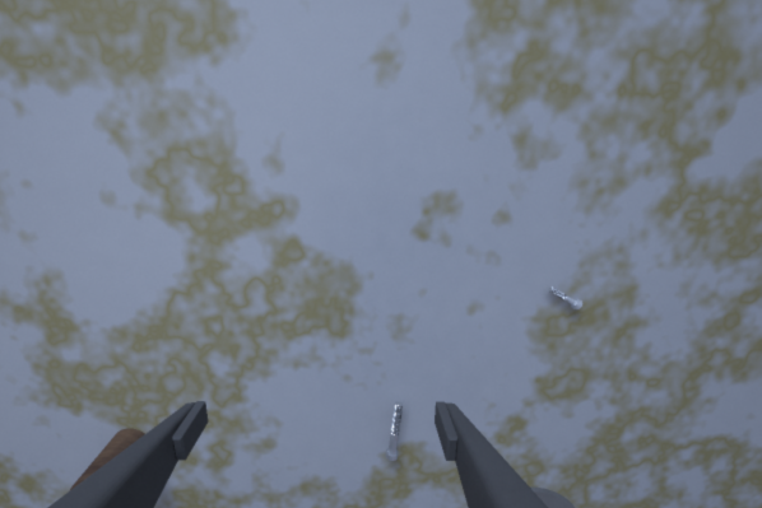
* **sideways and up-down TCP shift to the bolt located at (394, 434):** right by 32 millimeters, down by 91 millimeters
* **Vertical end effector aim correction toward point (628, 91) (wrist cam):** up
* **TCP aim correction toward point (287, 255):** left by 27 millimeters, up by 18 millimeters
